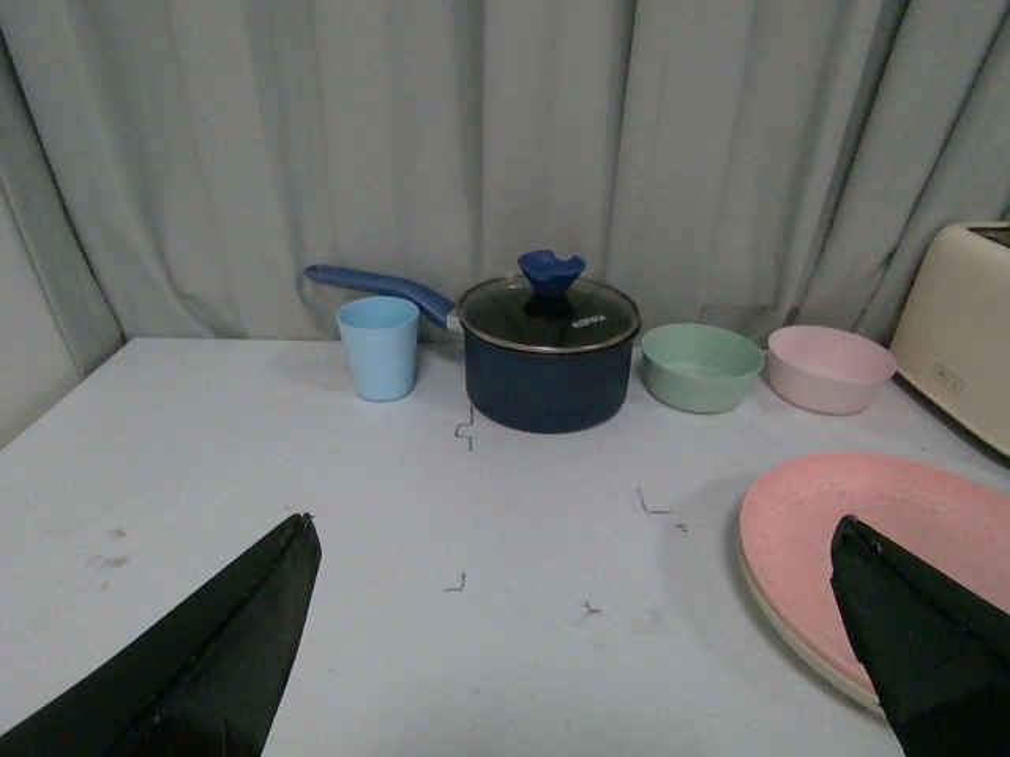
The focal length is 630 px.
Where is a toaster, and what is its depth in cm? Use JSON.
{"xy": [952, 338], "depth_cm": 58.7}
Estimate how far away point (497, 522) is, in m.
0.474
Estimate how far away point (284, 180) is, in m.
0.595
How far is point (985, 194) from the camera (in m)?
0.597
